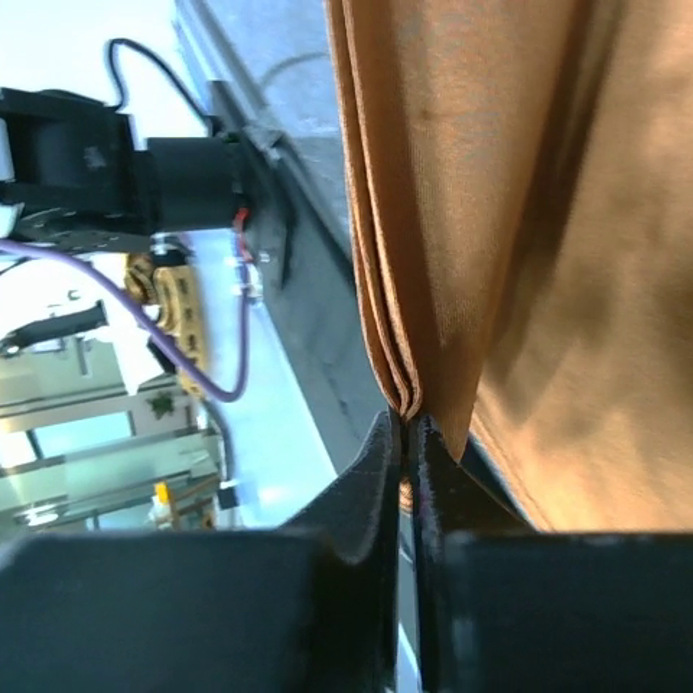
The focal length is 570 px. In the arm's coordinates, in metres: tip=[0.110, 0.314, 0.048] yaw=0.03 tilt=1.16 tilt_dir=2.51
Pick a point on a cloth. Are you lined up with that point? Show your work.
Cloth: pixel (615, 201)
Spot straight below the gripper: (474, 411)
Offset right in the picture ≈ 0.027 m
Offset up in the picture ≈ 0.058 m
Picture right, in the arm's axes = (cos(yaw), sin(yaw)) = (cos(0.03), sin(0.03)) = (1.000, 0.030)
Picture up, in the arm's axes = (-sin(yaw), cos(yaw)) = (-0.030, 1.000)
Move = offset right × picture right + offset up × picture up = 0.027 × (1.000, 0.030) + 0.058 × (-0.030, 1.000) = (0.025, 0.059) m
Goal = tip + move = (0.110, 0.314) + (0.025, 0.059) = (0.135, 0.373) m
Distance to move = √(0.025² + 0.059²) = 0.064 m
Lined up (within 0.02 m)? 0.064 ≥ 0.02, so no
